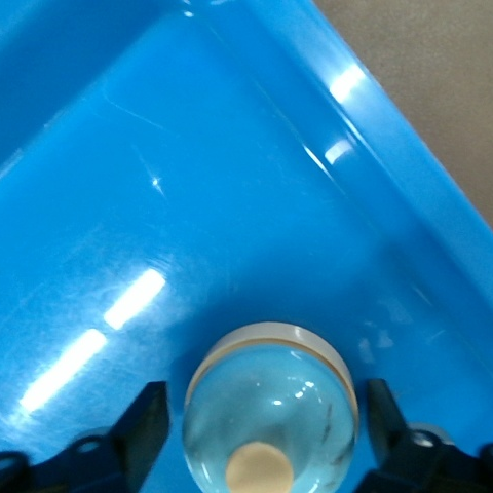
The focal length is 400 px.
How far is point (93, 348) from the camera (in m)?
0.155
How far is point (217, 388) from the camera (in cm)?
12.7
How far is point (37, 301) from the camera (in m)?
0.154
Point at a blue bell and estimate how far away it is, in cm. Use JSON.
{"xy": [270, 410], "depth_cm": 12.0}
